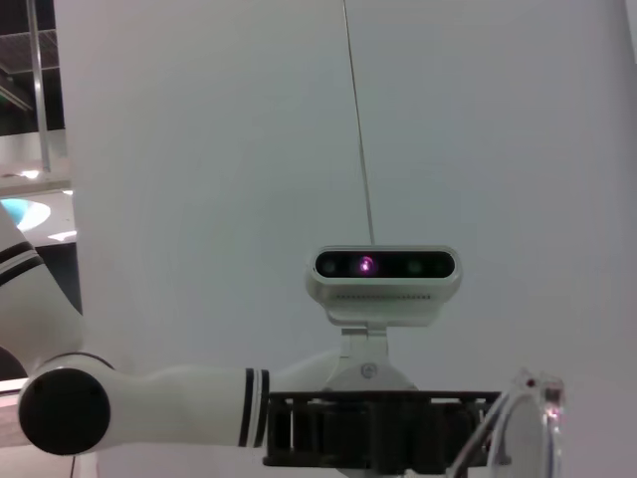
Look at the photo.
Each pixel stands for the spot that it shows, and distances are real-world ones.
distance from the point at (325, 198) to the point at (541, 356) is roughly 347 mm
distance from the point at (547, 361) to the point at (586, 109) is roughly 328 mm
distance from the point at (408, 145) to the point at (454, 99) is roughly 81 mm
Along the camera's viewing axis, the point at (408, 145) is 783 mm out.
Along the camera's viewing axis, the point at (541, 356) is 787 mm out.
The point at (45, 445) and the point at (586, 109) differ in depth, and the closer of them is the point at (45, 445).
By my estimate, the point at (454, 99) is 769 mm from the camera.
The point at (547, 361) has a depth from the camera of 787 mm.
